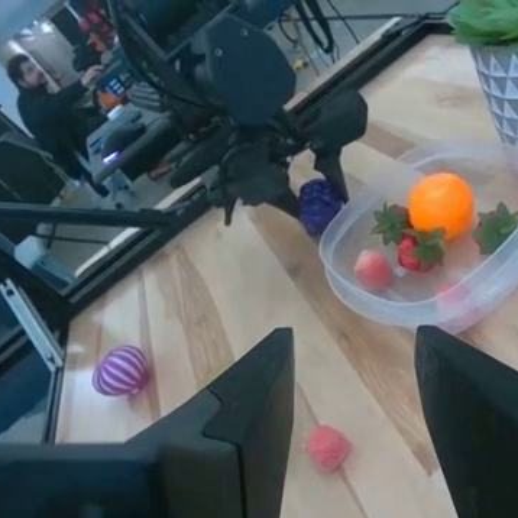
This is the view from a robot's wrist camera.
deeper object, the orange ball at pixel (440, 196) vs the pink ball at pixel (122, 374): pink ball
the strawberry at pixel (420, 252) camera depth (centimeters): 37.4
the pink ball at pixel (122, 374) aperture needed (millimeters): 53
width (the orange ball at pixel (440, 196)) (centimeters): 5.1
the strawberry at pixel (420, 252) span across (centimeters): 3.6
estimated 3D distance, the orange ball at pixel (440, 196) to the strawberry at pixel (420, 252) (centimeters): 4.8
